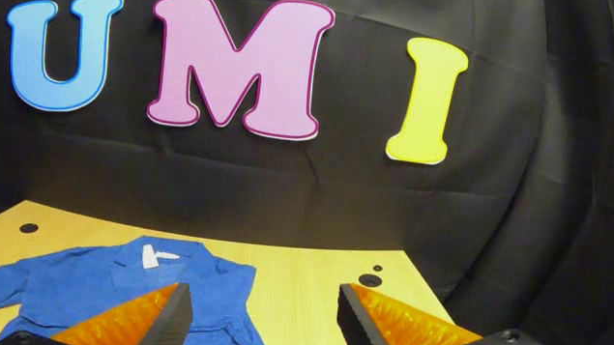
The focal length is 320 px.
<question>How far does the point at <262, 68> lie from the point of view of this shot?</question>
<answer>About 60.1 cm from the camera.</answer>
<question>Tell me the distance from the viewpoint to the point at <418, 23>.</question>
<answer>Maybe 61.5 cm.</answer>
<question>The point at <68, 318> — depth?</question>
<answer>The depth is 35.5 cm.</answer>
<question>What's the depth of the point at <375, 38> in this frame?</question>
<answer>61.4 cm, roughly.</answer>
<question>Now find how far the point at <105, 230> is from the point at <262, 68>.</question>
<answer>They're about 61.8 cm apart.</answer>
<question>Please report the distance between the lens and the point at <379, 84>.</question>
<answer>Looks like 65.5 cm.</answer>
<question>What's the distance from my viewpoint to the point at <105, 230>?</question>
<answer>It's 68.1 cm away.</answer>
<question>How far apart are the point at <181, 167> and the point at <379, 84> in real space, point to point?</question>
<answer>Estimated: 50.4 cm.</answer>
